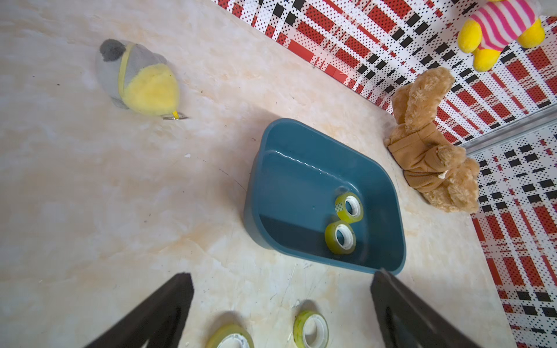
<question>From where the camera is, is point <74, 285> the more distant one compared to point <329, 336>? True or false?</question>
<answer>False</answer>
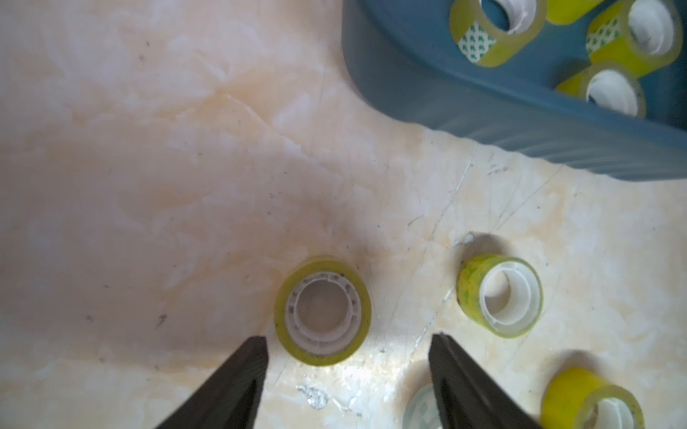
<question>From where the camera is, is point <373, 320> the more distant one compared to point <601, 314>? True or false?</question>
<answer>False</answer>
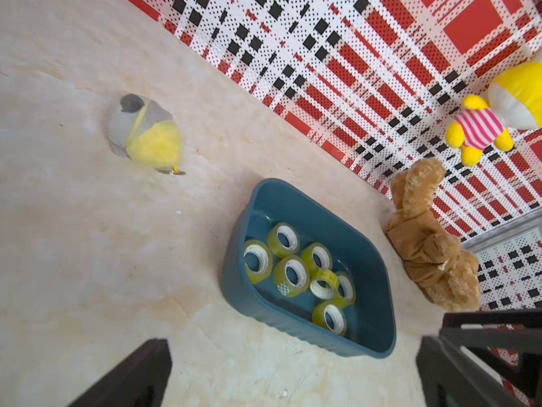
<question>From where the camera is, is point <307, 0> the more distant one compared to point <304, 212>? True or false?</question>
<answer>True</answer>
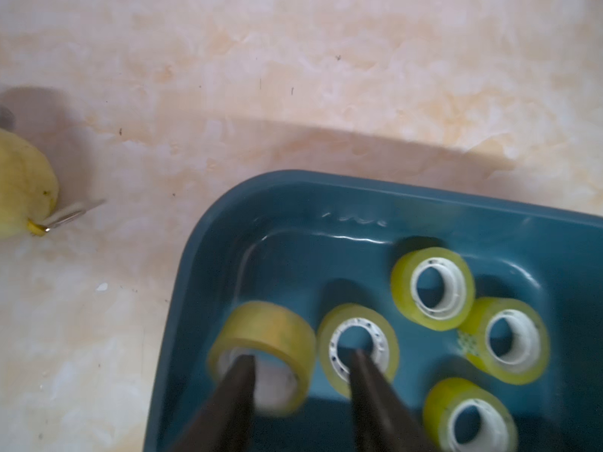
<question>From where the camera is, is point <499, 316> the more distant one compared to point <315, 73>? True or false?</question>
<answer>False</answer>
